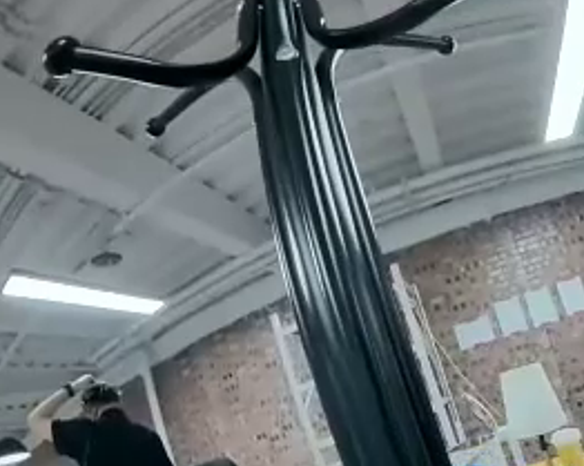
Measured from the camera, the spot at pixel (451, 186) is 2.51 metres away.
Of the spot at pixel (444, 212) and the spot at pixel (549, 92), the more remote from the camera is the spot at pixel (444, 212).
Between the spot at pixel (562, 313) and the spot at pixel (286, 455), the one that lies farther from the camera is the spot at pixel (286, 455).
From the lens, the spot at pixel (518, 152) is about 2.24 metres away.
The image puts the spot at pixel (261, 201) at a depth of 3.15 metres.
